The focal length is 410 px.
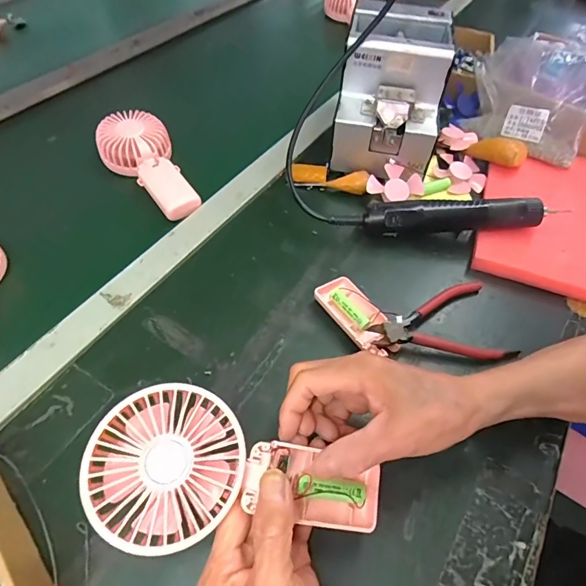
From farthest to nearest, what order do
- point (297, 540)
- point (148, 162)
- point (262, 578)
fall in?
1. point (148, 162)
2. point (297, 540)
3. point (262, 578)

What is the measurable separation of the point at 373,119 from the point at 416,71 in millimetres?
71

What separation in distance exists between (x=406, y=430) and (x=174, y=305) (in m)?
0.263

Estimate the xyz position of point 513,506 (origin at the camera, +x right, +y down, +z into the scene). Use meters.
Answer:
(0.173, 0.167, 0.319)

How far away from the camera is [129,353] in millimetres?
388

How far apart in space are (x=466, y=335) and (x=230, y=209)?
300 millimetres

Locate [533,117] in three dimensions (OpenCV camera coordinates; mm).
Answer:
(309, -226, 501)

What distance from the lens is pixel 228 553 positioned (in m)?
0.249

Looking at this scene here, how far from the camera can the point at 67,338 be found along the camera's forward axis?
392 mm

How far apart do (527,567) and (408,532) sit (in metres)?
0.088

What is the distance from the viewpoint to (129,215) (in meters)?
0.762

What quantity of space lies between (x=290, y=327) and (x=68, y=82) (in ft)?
1.761

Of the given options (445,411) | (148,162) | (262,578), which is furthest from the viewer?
(148,162)

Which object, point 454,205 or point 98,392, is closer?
point 98,392

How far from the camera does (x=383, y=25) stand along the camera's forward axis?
479mm

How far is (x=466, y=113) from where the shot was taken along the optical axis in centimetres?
58.0

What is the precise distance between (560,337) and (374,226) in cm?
22.7

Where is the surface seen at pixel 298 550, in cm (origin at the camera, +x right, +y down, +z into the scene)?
(0.4, 17.4, 28.5)

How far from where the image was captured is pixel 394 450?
25.4 cm

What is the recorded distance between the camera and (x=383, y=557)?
0.975 feet

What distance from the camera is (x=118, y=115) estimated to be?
0.525 metres
